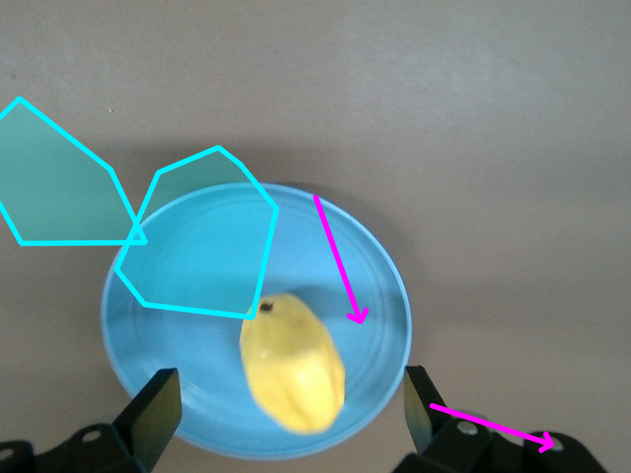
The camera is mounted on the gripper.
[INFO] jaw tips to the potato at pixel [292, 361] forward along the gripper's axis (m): 0.046
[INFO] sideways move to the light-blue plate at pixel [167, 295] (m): left: 0.089
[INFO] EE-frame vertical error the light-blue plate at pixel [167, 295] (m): up: 0.011
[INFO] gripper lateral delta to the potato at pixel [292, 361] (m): left: 0.003
